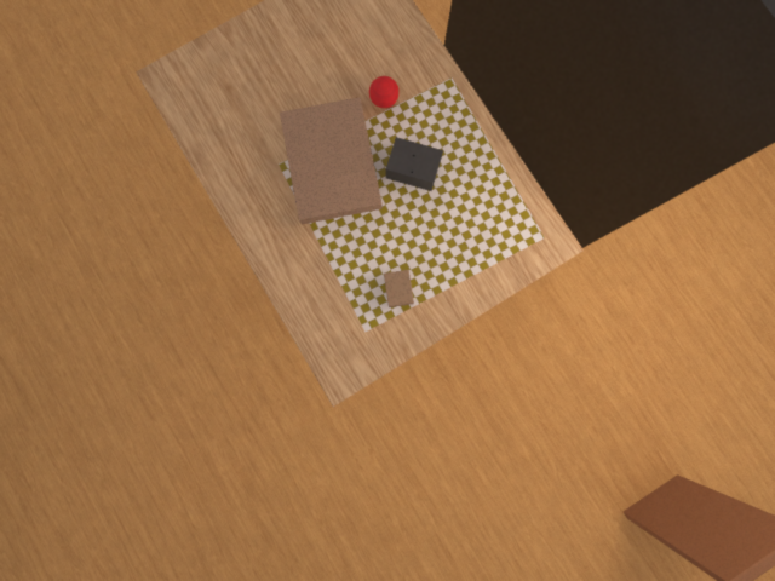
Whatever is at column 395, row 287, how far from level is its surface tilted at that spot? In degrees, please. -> 0°.
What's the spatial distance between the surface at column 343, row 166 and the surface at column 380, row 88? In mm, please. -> 182mm.
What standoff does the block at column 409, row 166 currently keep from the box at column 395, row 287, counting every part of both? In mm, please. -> 187mm.
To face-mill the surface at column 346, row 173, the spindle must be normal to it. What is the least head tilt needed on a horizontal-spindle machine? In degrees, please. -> 90°.
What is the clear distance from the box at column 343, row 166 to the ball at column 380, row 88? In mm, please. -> 21mm.
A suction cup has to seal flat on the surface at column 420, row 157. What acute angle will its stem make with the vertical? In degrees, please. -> 1°.
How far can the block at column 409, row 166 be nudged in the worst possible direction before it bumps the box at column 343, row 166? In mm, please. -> 21mm.
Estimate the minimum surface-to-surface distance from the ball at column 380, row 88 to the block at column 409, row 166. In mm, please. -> 82mm.
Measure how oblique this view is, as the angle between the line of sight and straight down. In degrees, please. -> 7°.
